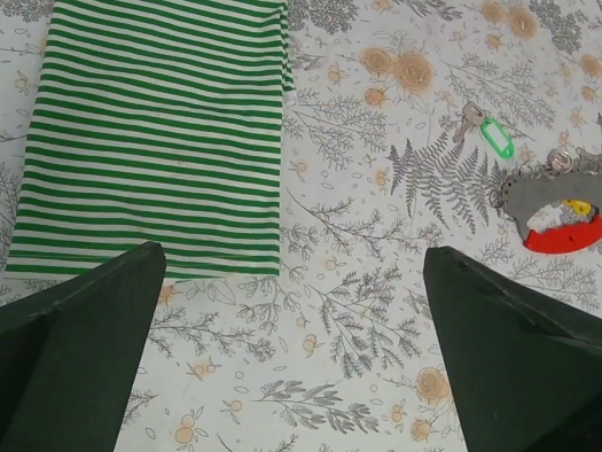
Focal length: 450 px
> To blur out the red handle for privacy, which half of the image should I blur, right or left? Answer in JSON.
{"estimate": "right"}
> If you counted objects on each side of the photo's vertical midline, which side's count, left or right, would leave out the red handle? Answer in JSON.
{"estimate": "left"}
